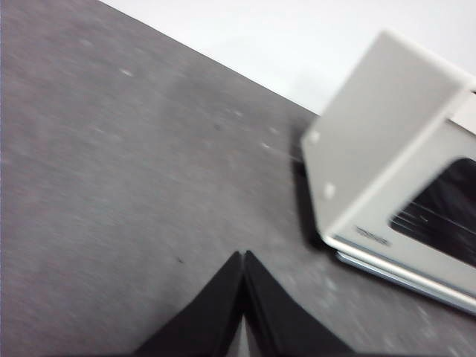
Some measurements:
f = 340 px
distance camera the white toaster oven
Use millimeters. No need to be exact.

278 mm

